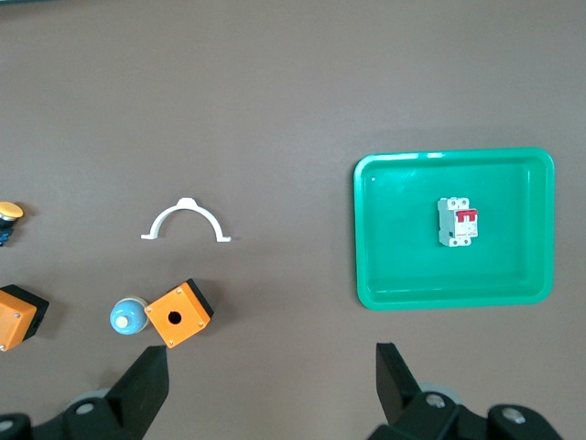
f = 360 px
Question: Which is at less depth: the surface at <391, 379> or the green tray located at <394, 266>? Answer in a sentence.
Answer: The surface at <391, 379> is closer to the camera.

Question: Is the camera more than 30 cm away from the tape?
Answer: I don't see any tape in this image.

